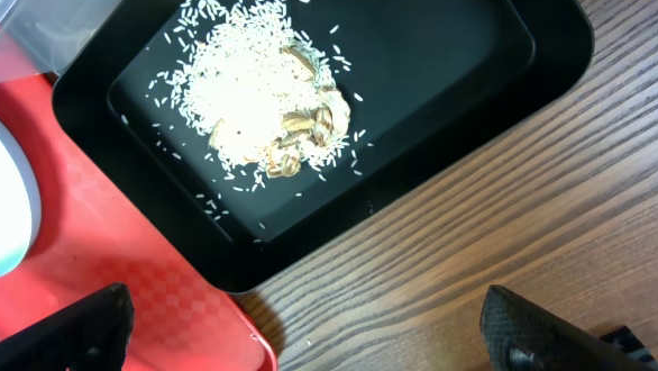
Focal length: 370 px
- gripper tip distance to the black tray at pixel column 463, row 38 (cm): 18.9
- left/right shift for the red tray at pixel column 99, row 246 (cm; positive means right): -18.3
- TCP approach distance the red tray at pixel column 99, row 246 (cm): 18.7
